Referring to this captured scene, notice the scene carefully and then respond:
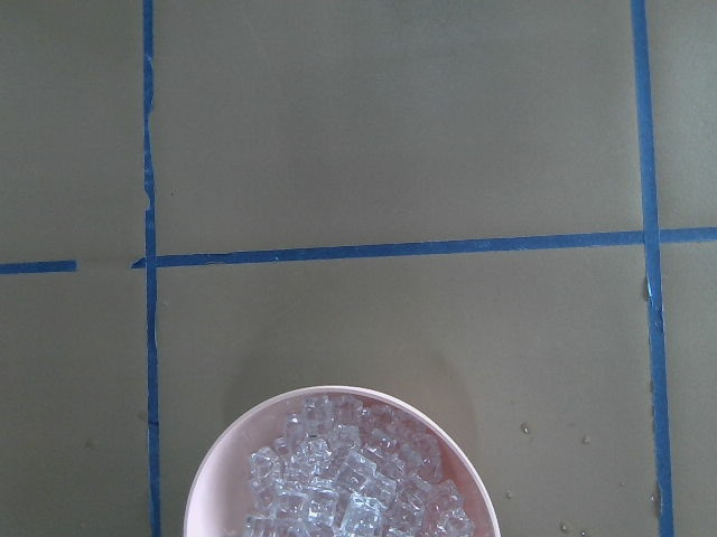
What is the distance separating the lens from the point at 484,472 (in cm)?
40.2

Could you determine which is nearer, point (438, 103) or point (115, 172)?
point (438, 103)

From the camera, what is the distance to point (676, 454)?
0.380 meters

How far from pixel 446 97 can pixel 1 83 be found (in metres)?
0.413

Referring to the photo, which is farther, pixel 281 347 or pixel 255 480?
pixel 281 347

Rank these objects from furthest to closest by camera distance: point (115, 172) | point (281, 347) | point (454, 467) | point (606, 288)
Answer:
point (115, 172), point (281, 347), point (606, 288), point (454, 467)

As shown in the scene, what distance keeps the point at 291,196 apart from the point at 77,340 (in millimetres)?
235

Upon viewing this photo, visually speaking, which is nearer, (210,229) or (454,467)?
(454,467)

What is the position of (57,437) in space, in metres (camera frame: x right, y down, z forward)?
(-0.272, 0.154, 0.465)

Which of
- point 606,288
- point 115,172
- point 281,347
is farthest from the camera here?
point 115,172

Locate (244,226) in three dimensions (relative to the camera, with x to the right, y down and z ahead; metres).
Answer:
(-0.098, -0.034, 0.441)

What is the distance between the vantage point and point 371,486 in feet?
1.205

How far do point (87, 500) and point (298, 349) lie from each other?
23.8 centimetres

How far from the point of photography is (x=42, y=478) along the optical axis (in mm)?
466

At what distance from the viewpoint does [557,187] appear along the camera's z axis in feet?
1.310

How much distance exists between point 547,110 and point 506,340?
7.16 inches

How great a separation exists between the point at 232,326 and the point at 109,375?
0.407ft

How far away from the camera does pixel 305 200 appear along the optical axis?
43.2 centimetres

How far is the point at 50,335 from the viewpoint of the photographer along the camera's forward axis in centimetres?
46.9

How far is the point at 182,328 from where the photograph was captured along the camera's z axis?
0.448 metres

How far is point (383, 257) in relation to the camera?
42.0cm

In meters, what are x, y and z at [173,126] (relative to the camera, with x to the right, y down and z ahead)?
(-0.164, -0.123, 0.454)

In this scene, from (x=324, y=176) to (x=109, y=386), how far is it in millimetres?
266
